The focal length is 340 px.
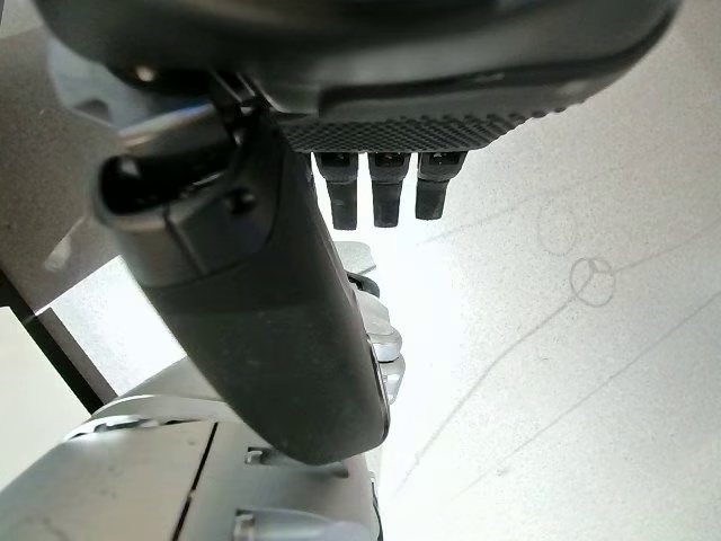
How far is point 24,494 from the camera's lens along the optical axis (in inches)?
2.71

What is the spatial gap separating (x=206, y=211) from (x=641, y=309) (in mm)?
830

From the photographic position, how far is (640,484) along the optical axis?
0.665 meters

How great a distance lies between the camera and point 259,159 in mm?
51

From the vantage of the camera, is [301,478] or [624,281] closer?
[301,478]

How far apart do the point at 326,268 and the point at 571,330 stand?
28.29 inches

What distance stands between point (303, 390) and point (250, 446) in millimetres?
42

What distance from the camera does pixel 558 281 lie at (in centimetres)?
64.0

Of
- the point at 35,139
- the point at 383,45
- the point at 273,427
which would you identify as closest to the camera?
the point at 383,45

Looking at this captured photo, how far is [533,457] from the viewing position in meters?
0.650

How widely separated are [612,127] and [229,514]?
83.1 cm

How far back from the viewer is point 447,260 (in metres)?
0.625

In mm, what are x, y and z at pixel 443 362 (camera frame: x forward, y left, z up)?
(634, -157, -151)

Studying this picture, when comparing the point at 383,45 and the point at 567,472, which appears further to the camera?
the point at 567,472

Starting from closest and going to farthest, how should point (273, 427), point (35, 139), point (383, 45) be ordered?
1. point (383, 45)
2. point (273, 427)
3. point (35, 139)

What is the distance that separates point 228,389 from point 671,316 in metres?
0.868

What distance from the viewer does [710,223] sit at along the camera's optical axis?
65.7cm

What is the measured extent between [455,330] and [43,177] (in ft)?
2.484

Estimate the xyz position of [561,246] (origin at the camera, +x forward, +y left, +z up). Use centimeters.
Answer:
(63.8, -38.0, 6.7)

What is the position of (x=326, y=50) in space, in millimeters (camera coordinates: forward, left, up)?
(47, 5, 32)

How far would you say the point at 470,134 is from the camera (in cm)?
8.1

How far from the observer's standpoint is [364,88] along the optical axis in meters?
0.056

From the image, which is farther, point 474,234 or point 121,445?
point 474,234
